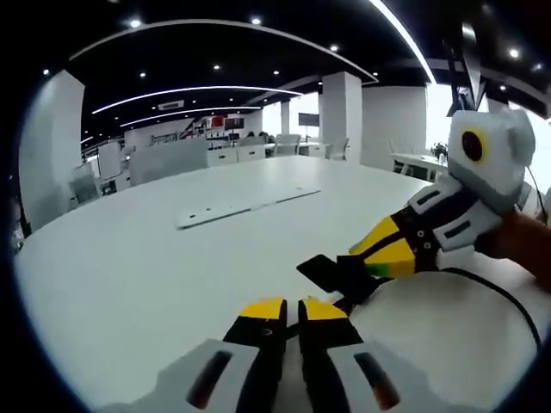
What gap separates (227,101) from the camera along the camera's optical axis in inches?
230.63

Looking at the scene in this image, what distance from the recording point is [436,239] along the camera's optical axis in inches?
3.98

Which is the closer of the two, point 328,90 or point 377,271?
point 377,271

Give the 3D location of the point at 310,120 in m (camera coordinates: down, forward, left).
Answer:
(-2.366, 4.227, -0.555)

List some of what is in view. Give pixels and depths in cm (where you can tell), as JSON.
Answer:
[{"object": "long flat white strip", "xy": [244, 206], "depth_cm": 32.2}, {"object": "round table", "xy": [128, 266]}, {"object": "cable", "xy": [507, 294]}, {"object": "flat black strap", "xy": [323, 271], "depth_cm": 16.5}]

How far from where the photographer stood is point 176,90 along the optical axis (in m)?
3.42

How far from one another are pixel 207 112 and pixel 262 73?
11.048 feet

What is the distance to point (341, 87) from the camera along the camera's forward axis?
346.5 cm

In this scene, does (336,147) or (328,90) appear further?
(328,90)

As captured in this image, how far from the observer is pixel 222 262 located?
180 mm

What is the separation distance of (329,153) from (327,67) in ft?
8.46

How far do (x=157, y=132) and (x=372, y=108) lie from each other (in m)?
7.86

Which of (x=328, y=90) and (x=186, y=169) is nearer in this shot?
(x=186, y=169)

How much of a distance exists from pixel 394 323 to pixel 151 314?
200mm

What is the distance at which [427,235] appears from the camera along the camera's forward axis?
110 millimetres

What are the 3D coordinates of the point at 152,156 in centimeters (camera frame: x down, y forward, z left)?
(-28.3, 69.7, 68.9)

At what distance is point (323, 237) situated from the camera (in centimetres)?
22.5

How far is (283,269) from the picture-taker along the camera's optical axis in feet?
0.56
